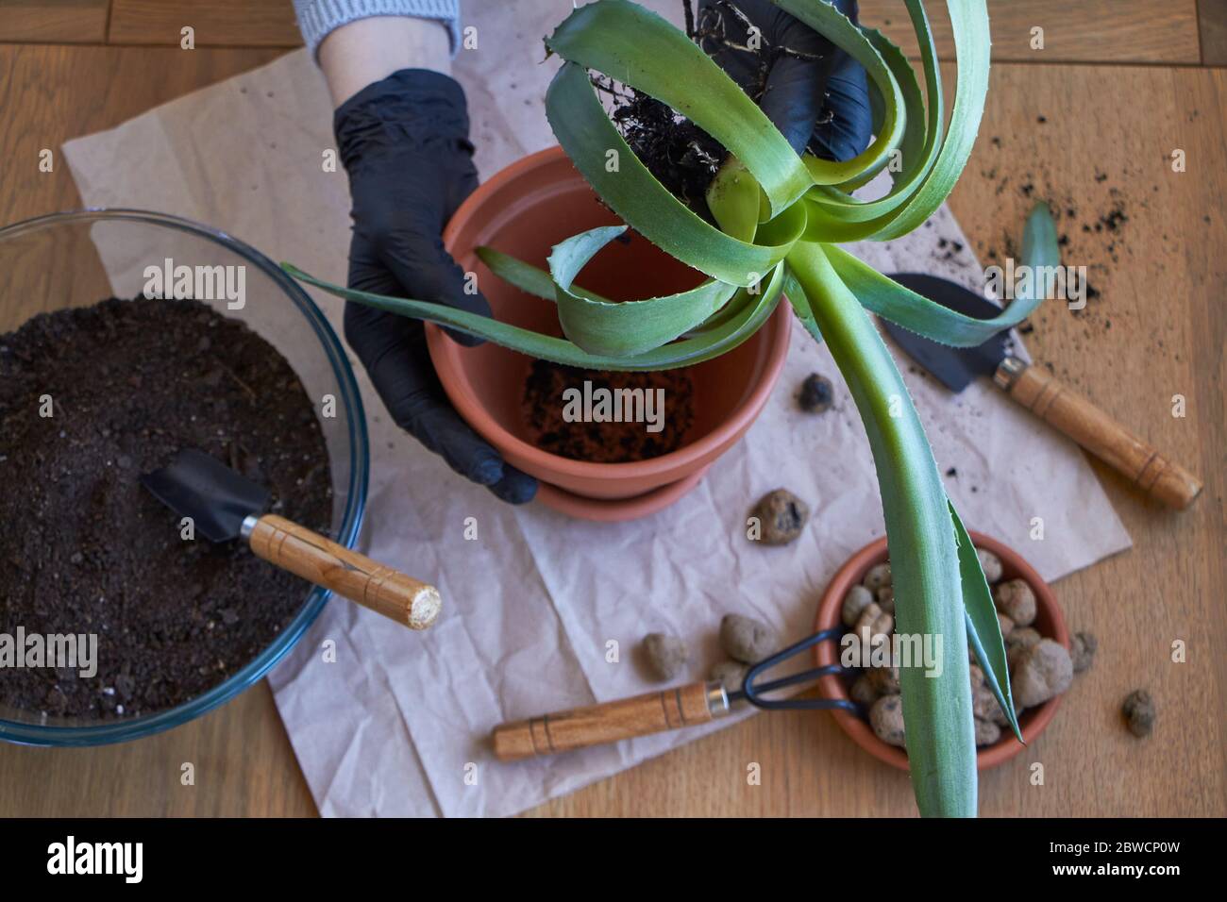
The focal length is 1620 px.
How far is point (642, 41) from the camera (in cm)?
66.7
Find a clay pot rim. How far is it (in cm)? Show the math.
Location: (583, 466)
Endpoints: (443, 243), (735, 440)
Size in the image = √((735 − 443)² + (440 − 243)²) = 352 px
Actual size ≈ 17.7 cm
Distance = focal length × actual size ÷ size in the image = 1620 × 17.7 ÷ 352 = 81.5 cm
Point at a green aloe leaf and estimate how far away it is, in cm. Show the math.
Location: (906, 542)
Endpoints: (822, 248), (969, 812)
Size in the image = √((969 − 822)² + (812 − 248)²) = 583 px
Actual size ≈ 25.4 cm
Distance = focal length × actual size ÷ size in the image = 1620 × 25.4 ÷ 583 = 70.6 cm
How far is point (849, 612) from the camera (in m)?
0.95
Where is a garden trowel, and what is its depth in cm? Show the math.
Location: (1038, 392)
Endpoints: (894, 277), (1193, 498)
Size in the image = √((1193 − 894)² + (498 − 277)²) = 372 px
Actual size ≈ 22.5 cm
Distance = focal length × actual size ÷ size in the image = 1620 × 22.5 ÷ 372 = 98.0 cm
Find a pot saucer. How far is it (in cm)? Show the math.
Location: (617, 505)
Endpoints: (540, 502), (706, 474)
Size in the image = √((706 − 540)² + (502 − 474)²) = 168 px
Actual size ≈ 9.8 cm
Distance = focal length × actual size ÷ size in the image = 1620 × 9.8 ÷ 168 = 94.5 cm
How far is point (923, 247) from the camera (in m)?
1.01
